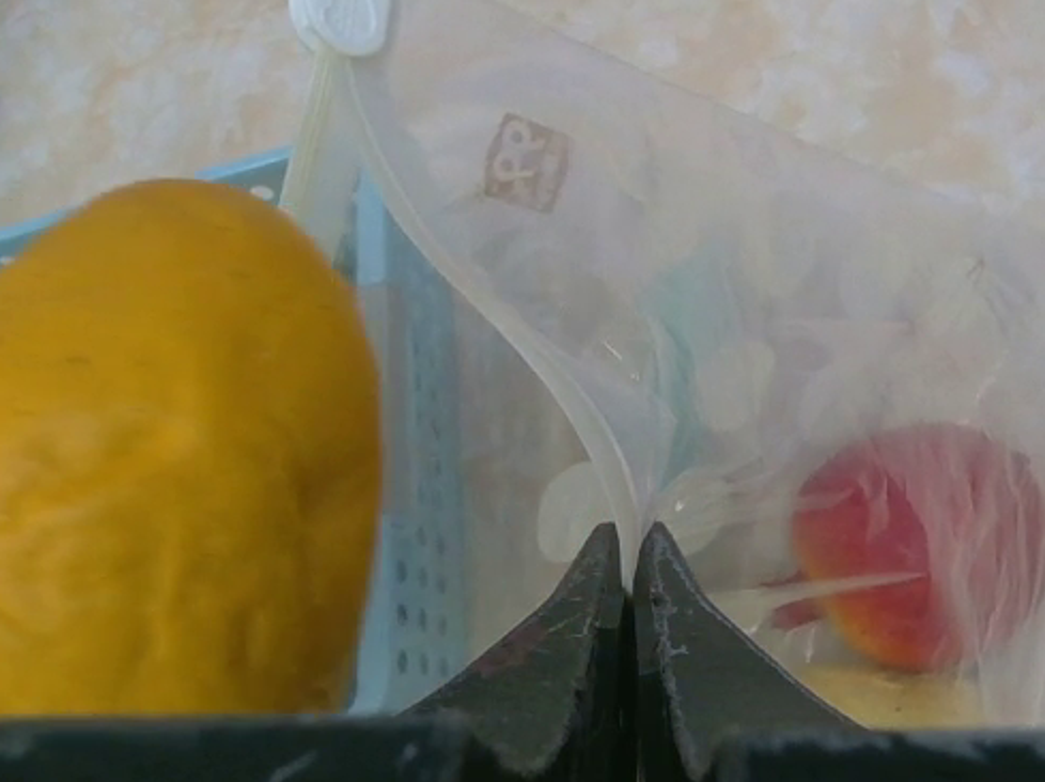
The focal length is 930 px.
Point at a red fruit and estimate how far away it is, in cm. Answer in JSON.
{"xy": [924, 503], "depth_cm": 29.6}
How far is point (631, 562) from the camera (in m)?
0.126
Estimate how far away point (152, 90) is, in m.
0.488
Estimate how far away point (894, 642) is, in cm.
28.1
